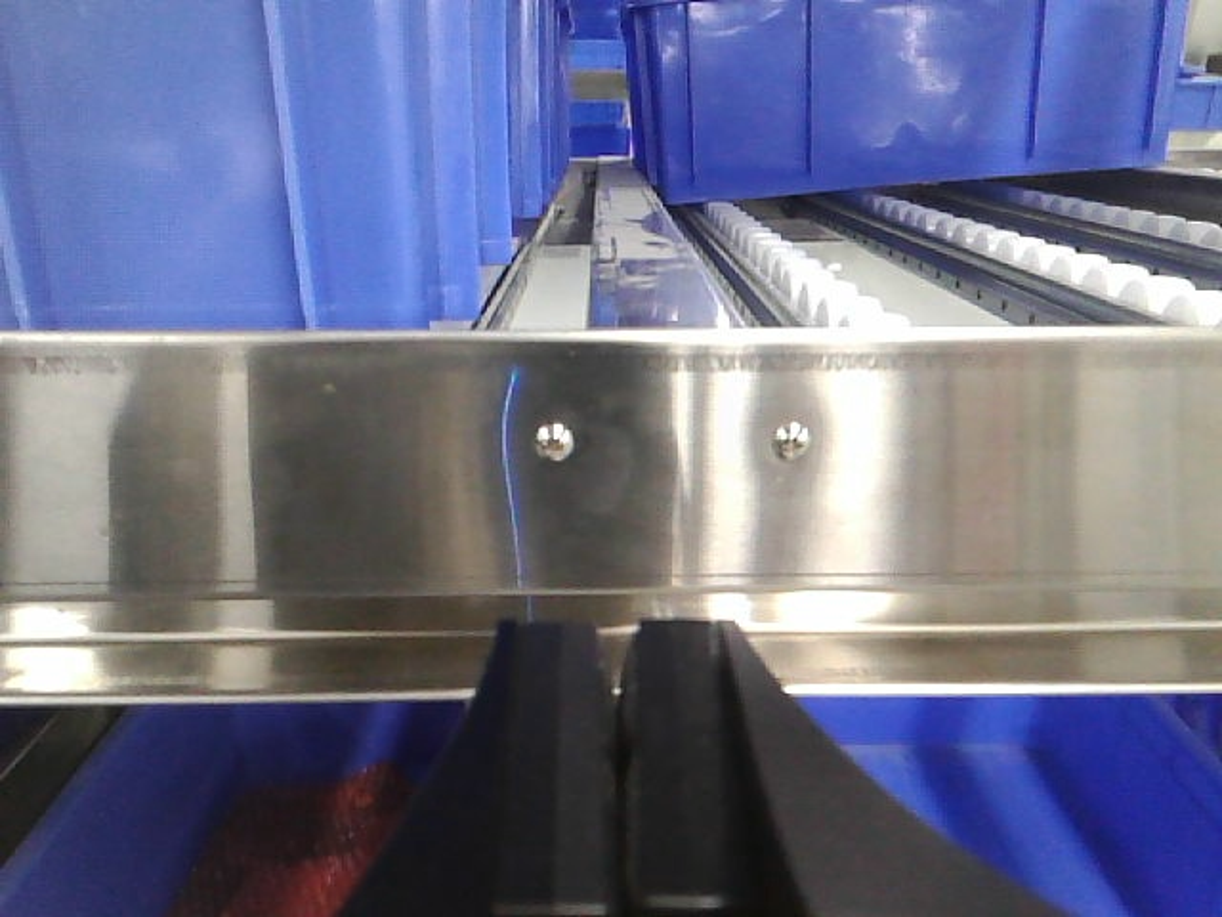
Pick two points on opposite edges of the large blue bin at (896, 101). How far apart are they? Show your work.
True size ≈ 45.2 cm
Opposite edges: (634, 101), (1171, 101)
Size in pixels = 1171 - 634 = 537 px
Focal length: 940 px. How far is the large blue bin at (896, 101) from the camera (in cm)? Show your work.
Depth = focal length × true size / size in pixels = 940 × 45.2 / 537 = 79.1 cm
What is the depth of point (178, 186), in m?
0.247
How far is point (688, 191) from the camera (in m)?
0.799
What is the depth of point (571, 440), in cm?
22.9
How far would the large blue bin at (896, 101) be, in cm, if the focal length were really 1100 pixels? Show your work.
Depth = focal length × true size / size in pixels = 1100 × 45.2 / 537 = 92.6 cm
